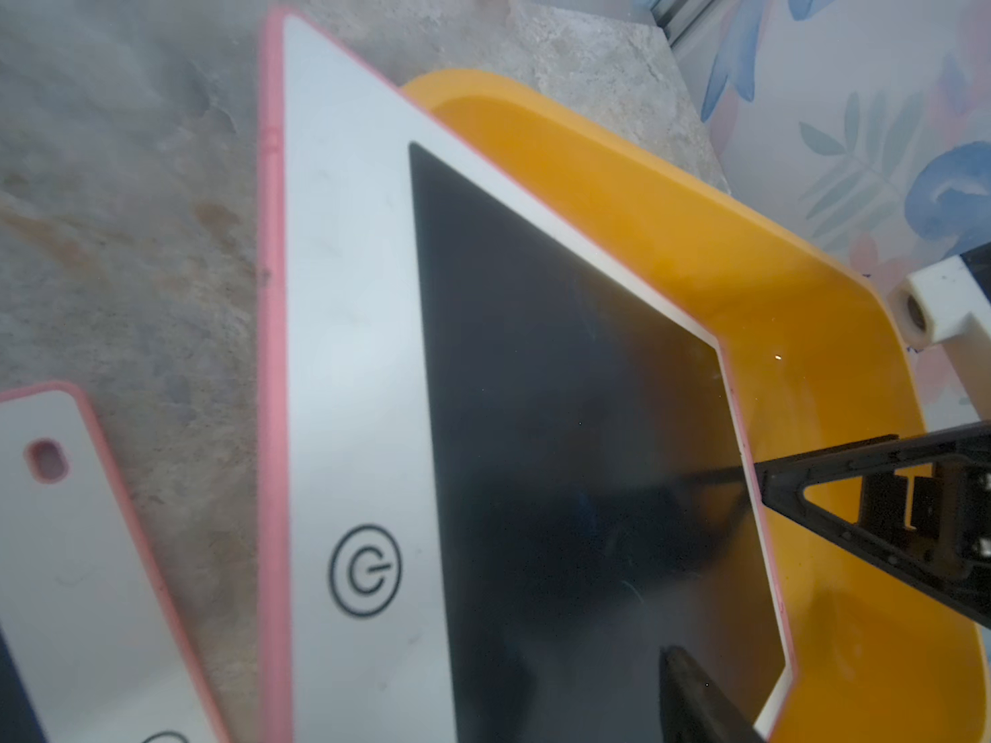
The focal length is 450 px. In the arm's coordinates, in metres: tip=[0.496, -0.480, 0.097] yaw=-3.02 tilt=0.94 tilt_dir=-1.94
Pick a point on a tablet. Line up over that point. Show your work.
Tablet: at (505, 533)
Where the gripper would land: (516, 666)
Offset right in the picture ~ -0.008 m
Offset up in the picture ~ 0.025 m
Picture right, in the arm's axes = (cos(yaw), sin(yaw)) = (cos(-3.02), sin(-3.02)) = (-0.993, -0.121)
Picture up, in the arm's axes = (-sin(yaw), cos(yaw)) = (0.121, -0.993)
Move = offset right * picture right + offset up * picture up = -0.008 * (-0.993, -0.121) + 0.025 * (0.121, -0.993) = (0.011, -0.024) m
Target = tip + move = (0.496, -0.480) + (0.011, -0.024) = (0.507, -0.504) m
Distance to move = sqrt(0.011**2 + (-0.024)**2) = 0.026 m
Lined up before moving (within 0.02 m)? 0.026 >= 0.02, so no
